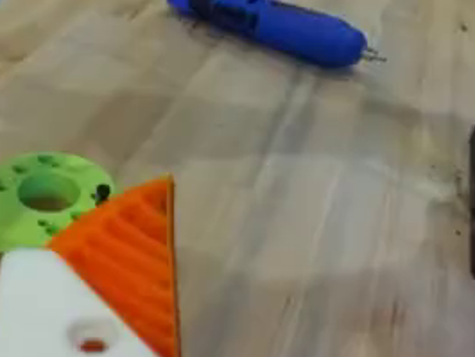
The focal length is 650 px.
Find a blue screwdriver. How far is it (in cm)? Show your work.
Pixel: (314, 36)
Edge pixels: (266, 44), (282, 2)
Apparent size = √((282 − 266)² + (44 − 2)²) = 45 px
True size ≈ 4.2 cm
Depth = focal length × true size ÷ apparent size = 650 × 4.2 ÷ 45 = 60.7 cm
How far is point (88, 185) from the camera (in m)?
0.412
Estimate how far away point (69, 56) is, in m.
0.584
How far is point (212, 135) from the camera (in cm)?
51.4
